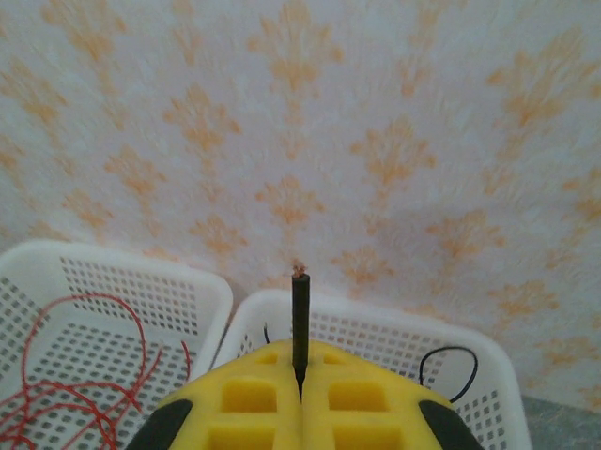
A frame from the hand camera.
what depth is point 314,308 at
~37.5 centimetres

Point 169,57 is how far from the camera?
~24.1 centimetres

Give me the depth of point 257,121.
~26.0 centimetres

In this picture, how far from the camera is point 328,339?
~39.5 centimetres

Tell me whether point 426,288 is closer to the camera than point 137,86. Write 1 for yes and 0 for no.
0

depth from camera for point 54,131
~31.0 centimetres

